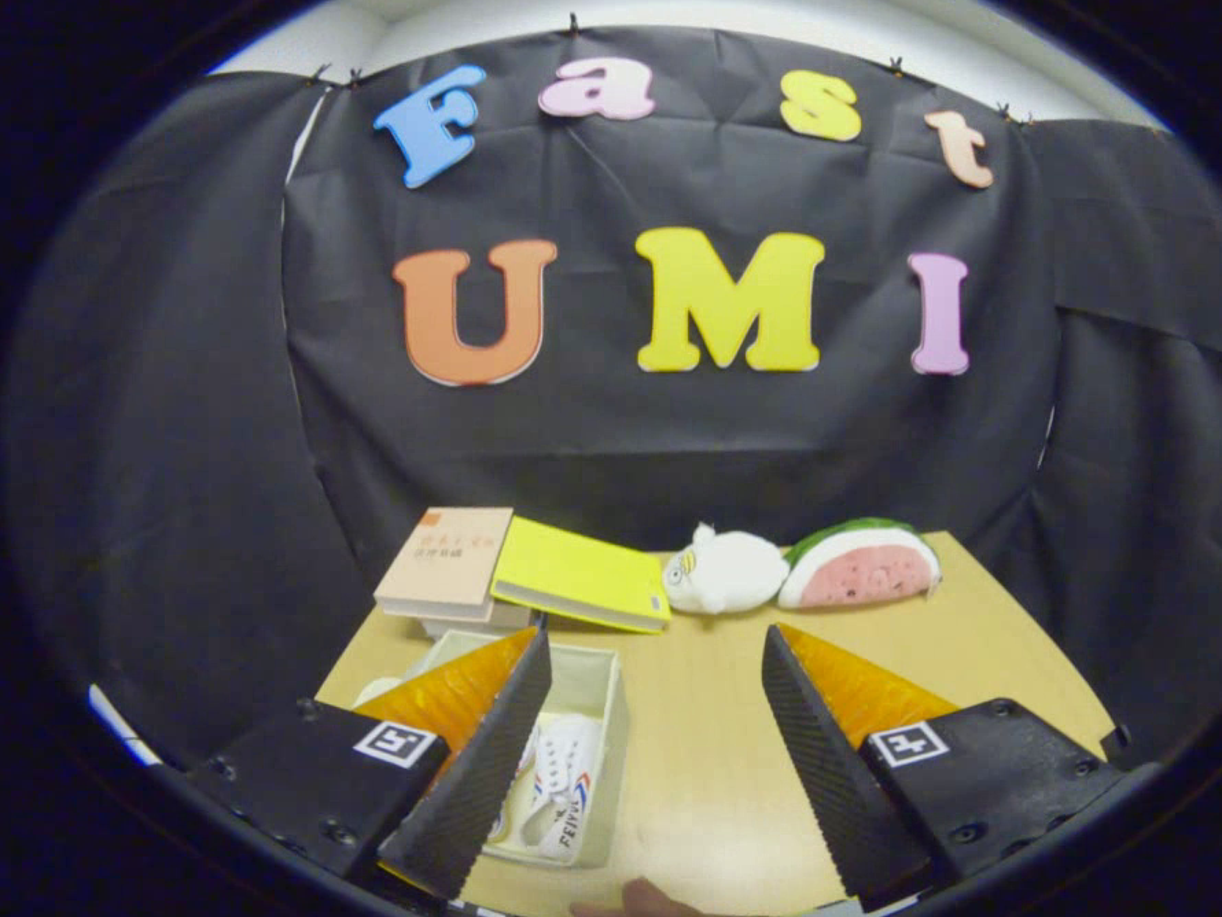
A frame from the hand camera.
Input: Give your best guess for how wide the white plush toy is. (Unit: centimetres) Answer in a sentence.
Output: The real width of the white plush toy is roughly 17.5 centimetres.
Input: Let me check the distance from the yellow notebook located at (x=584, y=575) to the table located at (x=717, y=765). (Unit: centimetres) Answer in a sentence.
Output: distance from the yellow notebook to the table is roughly 34.8 centimetres
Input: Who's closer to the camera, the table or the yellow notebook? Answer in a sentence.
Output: The table and the yellow notebook differ in depth, and the closer of them is the table.
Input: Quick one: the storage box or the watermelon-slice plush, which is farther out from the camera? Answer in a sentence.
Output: Comparing the storage box and the watermelon-slice plush, the more distant object is the watermelon-slice plush.
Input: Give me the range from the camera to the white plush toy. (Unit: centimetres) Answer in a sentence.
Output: Along the camera's viewing axis, the white plush toy is 61.2 centimetres out.
